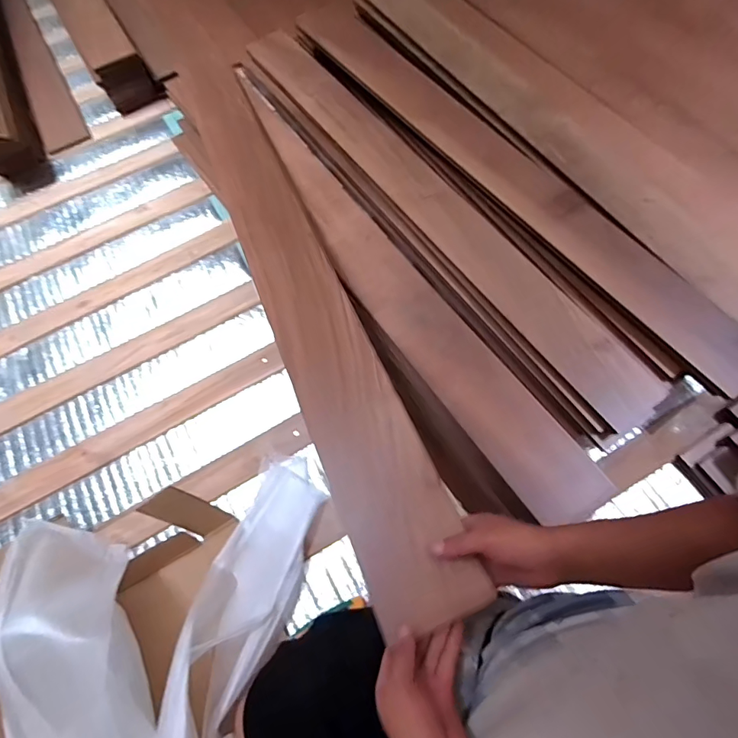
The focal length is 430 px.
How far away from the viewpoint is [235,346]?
3.480 feet

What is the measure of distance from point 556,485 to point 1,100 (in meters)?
1.633

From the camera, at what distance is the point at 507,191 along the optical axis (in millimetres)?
1015

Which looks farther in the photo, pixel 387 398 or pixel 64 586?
pixel 64 586

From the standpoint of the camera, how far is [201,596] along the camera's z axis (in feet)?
2.634

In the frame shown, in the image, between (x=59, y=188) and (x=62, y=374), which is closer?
(x=62, y=374)

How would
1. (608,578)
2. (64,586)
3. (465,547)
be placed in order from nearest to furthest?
(608,578)
(465,547)
(64,586)

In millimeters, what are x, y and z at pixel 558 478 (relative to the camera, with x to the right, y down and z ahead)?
(305, 177, 693)

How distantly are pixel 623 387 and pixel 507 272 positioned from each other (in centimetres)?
32.7

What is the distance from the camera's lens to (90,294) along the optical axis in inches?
44.46

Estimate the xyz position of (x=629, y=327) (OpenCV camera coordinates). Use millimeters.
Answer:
(501, -81, 830)

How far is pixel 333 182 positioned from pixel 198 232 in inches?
16.46

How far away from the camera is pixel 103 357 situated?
3.478 ft

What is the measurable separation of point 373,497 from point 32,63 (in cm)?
179.2

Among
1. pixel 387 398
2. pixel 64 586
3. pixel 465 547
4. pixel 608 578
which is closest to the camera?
pixel 608 578

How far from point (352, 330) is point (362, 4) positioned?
1.194 m

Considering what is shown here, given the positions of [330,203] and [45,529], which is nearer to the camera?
[45,529]

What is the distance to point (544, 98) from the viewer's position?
1.137 metres

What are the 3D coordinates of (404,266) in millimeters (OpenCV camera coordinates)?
(77, -222, 945)

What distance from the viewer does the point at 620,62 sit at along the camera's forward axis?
127.8cm

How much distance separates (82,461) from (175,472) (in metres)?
0.207

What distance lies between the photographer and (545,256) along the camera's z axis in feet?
3.073

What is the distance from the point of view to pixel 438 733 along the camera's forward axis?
39.3 centimetres
